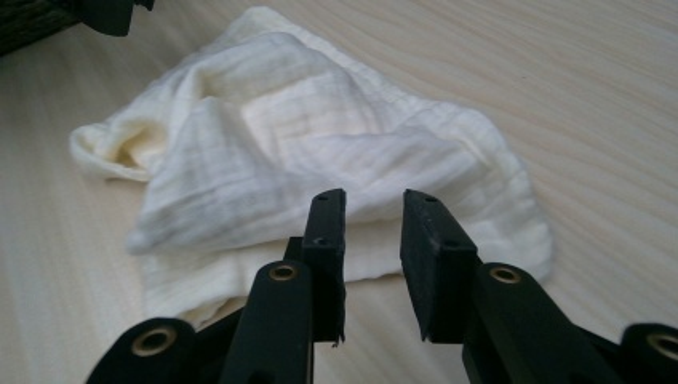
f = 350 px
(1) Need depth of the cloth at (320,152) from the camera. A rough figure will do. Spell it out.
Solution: Sixteen centimetres.
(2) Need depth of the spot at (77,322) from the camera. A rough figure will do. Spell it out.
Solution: Fifteen centimetres.
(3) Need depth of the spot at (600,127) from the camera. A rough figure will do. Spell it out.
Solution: Eighteen centimetres.
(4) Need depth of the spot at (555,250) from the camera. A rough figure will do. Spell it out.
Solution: Fifteen centimetres.
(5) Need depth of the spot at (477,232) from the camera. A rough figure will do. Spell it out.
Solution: Fourteen centimetres.
